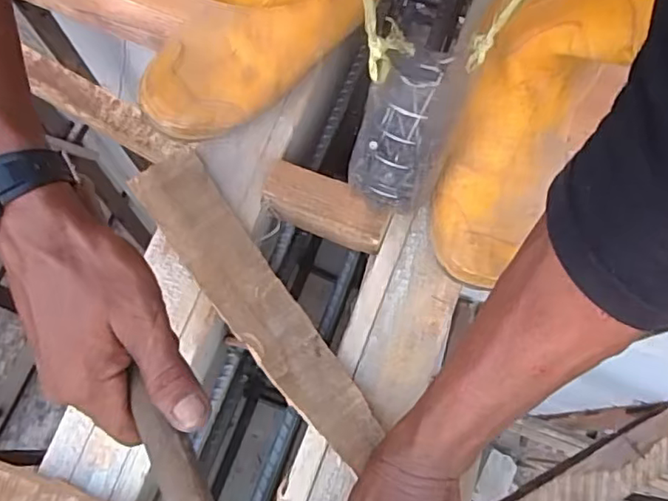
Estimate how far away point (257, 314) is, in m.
0.425
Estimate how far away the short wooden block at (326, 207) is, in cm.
47.3
